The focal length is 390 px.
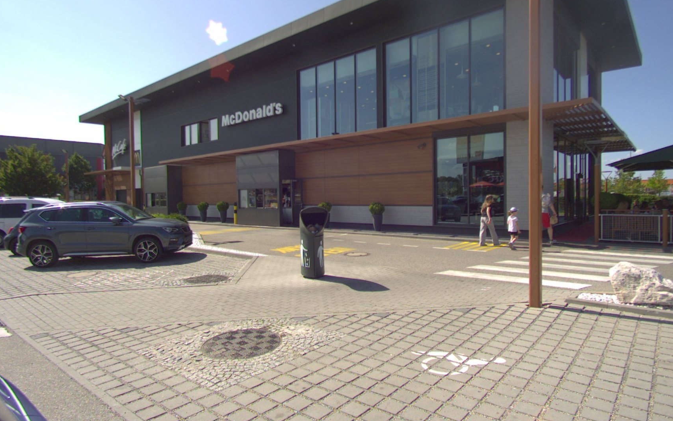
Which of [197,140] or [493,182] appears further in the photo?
[493,182]

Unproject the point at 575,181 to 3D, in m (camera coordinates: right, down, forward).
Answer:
(10.63, -1.26, 17.79)

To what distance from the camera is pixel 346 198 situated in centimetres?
1829

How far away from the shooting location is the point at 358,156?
17.8 m

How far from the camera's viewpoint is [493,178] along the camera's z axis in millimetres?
64273

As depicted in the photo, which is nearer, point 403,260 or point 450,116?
point 403,260

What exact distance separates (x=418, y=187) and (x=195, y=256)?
8.92m

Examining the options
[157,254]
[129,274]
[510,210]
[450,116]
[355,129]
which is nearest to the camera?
[129,274]

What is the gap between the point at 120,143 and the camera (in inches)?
1347

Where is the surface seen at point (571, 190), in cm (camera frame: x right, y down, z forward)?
(1021, -86, 1735)

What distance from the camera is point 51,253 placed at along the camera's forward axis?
10009 millimetres

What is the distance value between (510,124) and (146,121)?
27.9 meters

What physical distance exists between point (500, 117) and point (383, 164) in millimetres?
5280

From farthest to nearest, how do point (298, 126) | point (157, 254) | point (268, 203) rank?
point (268, 203)
point (298, 126)
point (157, 254)

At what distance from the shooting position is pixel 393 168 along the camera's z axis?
54.6 feet

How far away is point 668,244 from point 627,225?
3.45 ft

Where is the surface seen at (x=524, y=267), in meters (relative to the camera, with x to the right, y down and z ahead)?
(3.92, 1.16, 8.33)

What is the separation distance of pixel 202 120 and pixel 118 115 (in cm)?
1209

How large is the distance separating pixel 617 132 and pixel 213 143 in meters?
21.5

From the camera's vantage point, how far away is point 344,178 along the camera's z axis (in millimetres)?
18335

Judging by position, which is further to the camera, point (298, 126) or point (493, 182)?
point (493, 182)

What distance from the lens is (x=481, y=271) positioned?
26.4 feet

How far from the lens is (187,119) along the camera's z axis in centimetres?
2734
